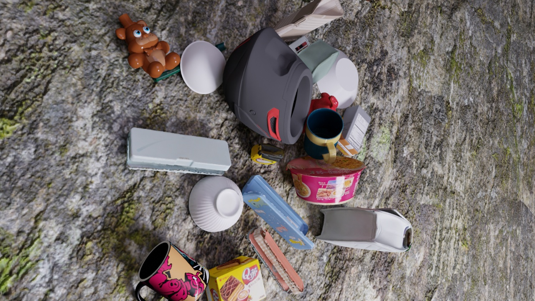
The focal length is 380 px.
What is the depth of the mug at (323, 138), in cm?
89.3
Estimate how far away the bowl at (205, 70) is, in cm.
79.4
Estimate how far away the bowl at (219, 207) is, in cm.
78.0
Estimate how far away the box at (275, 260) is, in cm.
86.8
